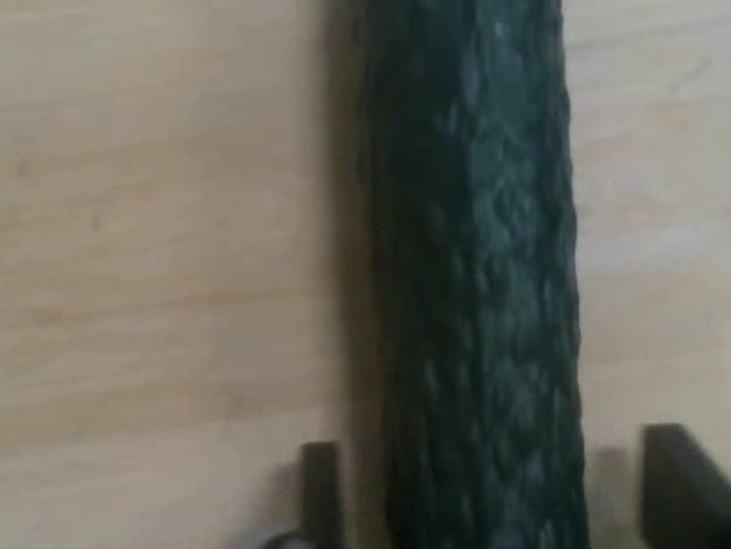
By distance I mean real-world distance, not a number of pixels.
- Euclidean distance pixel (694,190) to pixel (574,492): 7 cm
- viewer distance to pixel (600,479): 20 cm
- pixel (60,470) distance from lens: 19 cm
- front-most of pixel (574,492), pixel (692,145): pixel (574,492)
